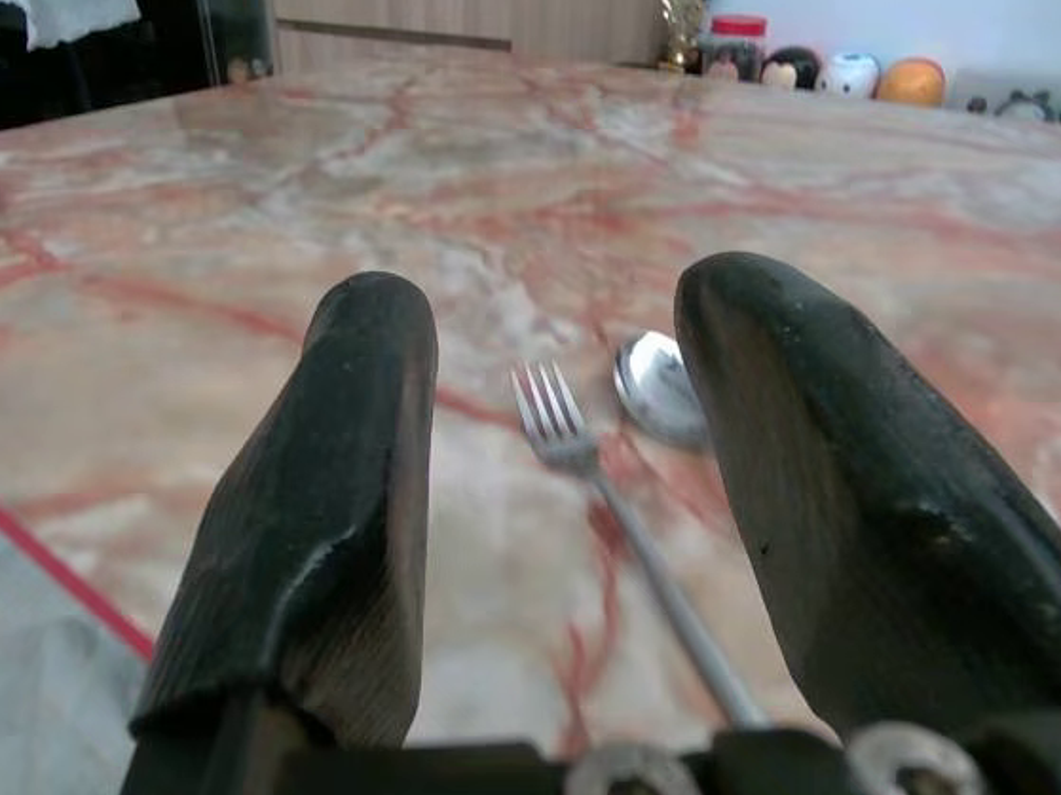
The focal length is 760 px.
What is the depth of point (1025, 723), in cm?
6.1
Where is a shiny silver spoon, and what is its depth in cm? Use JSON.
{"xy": [657, 393], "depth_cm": 29.9}
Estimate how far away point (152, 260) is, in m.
0.453
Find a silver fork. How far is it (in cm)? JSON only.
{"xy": [564, 444], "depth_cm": 29.7}
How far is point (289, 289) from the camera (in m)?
0.420
